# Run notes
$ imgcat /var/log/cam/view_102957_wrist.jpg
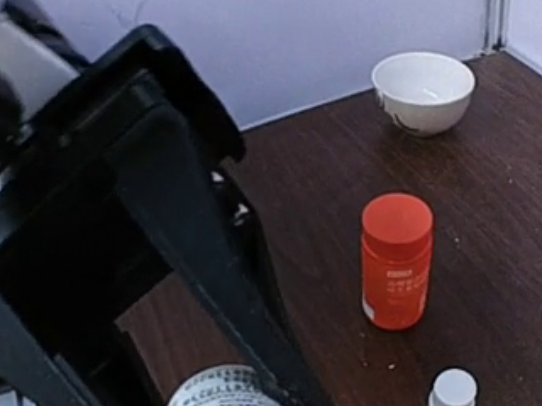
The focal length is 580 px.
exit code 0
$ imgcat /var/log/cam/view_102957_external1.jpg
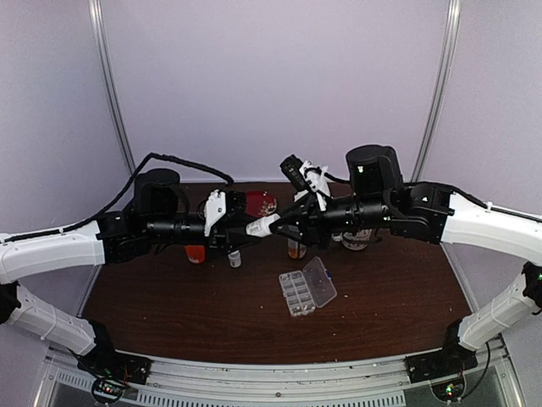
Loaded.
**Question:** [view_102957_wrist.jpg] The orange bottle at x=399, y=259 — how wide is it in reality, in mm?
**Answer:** About 52 mm.

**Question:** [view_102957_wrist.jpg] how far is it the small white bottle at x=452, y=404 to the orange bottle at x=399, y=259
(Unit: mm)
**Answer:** About 110 mm.

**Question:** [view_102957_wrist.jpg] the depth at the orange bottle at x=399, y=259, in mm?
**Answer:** About 399 mm.

